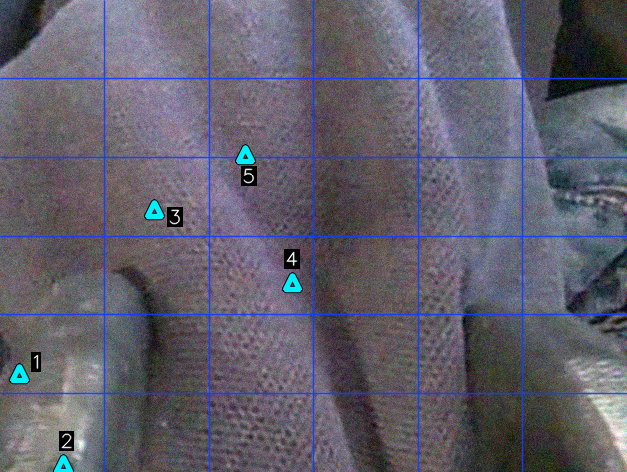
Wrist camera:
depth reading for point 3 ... 9.9 centimetres
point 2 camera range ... 6.3 centimetres
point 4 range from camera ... 9.9 centimetres
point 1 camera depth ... 7.6 centimetres
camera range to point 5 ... 10.5 centimetres
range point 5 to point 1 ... 4.2 centimetres
